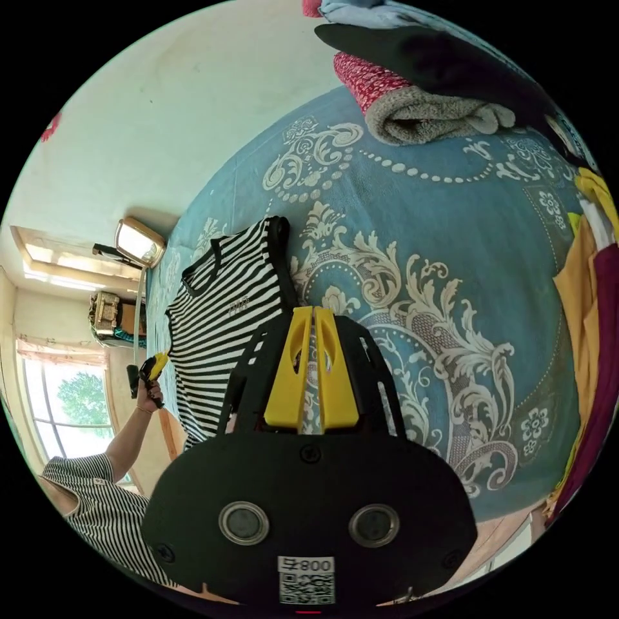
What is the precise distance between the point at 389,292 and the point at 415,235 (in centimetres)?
5.6

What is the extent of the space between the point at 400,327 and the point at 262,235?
191 millimetres

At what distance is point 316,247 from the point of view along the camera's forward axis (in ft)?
0.609

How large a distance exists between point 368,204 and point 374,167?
55 mm

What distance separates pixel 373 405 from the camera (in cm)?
6.2

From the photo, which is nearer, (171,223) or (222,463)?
(222,463)

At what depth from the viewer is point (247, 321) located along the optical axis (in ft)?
0.757

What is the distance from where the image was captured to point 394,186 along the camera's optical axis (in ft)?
0.470

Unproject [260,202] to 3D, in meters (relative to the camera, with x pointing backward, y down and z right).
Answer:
(-0.261, -0.184, -0.086)

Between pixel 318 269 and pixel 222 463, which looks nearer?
pixel 222 463

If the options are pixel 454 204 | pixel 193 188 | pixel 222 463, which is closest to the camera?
pixel 222 463

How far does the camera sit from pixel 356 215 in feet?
0.535

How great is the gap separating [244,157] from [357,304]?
1.530 feet

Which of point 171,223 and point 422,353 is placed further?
point 171,223

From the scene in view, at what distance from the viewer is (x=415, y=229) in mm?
131

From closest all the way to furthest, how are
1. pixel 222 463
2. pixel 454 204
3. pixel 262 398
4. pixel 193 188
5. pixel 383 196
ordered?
pixel 222 463, pixel 262 398, pixel 454 204, pixel 383 196, pixel 193 188

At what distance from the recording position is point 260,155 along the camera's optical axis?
0.292 meters

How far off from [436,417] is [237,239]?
1.092 ft

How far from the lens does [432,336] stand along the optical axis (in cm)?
11.8

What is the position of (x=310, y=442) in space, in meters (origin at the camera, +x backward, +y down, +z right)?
(-0.047, 0.039, 0.000)

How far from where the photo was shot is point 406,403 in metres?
0.121

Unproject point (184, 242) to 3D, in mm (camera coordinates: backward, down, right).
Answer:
(-476, -233, -416)

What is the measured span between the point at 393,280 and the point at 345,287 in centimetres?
4.4
